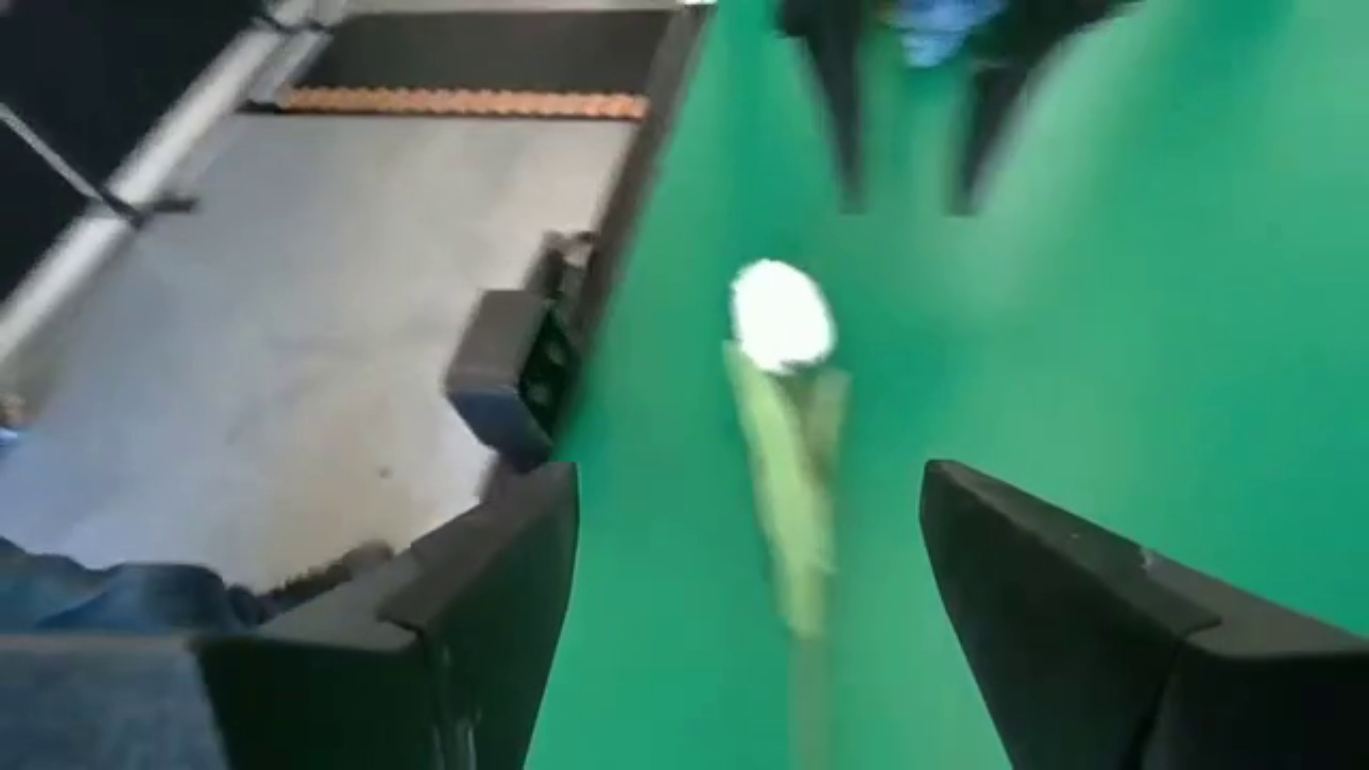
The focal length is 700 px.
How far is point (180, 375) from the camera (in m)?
1.510
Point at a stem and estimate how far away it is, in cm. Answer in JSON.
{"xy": [792, 503], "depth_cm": 25.0}
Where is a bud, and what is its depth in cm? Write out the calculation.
Position in the image: (781, 313)
Endpoints: (734, 330), (827, 299)
Span in pixels = √((827 − 734)² + (330 − 299)²) = 98 px
True span ≈ 4.0 cm
Depth = focal length × true span / span in pixels = 700 × 4.0 / 98 = 28.6 cm
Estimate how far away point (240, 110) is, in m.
2.172
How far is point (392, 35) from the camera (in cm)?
231.9
